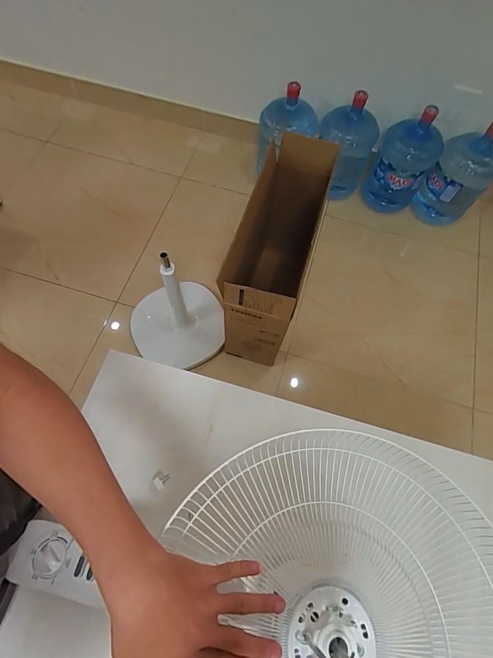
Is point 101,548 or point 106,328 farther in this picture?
point 106,328

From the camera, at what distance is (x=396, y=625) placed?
38.7 centimetres

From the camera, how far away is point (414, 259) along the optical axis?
1694 millimetres

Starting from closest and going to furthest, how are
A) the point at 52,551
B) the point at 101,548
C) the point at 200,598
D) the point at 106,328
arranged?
the point at 101,548 → the point at 200,598 → the point at 52,551 → the point at 106,328

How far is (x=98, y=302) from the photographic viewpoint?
1472 millimetres

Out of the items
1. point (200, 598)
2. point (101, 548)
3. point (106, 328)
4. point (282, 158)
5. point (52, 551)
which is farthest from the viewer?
point (106, 328)

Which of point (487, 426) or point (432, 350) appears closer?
point (487, 426)

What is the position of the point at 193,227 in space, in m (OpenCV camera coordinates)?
(-0.265, -0.513, 1.691)

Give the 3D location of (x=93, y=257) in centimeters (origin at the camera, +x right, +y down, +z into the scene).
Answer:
(-71.2, -33.2, 155.6)

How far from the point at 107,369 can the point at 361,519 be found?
47.8cm

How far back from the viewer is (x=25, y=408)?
319 mm

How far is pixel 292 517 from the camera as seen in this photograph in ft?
1.36

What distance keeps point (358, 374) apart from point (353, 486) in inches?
39.55

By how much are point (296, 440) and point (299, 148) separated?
3.285 ft

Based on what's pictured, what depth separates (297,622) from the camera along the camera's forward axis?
14.77 inches

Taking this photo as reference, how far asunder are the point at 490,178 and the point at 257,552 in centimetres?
160.1

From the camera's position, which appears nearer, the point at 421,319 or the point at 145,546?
the point at 145,546

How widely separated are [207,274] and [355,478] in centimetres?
133.1

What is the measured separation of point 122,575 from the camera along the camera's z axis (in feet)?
0.95

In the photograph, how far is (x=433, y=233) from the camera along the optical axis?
1.68 m

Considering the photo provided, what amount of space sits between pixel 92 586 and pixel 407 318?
64.84 inches

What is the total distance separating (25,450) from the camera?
31.1 centimetres

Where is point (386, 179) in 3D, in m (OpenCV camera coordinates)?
(0.641, -0.687, 1.538)
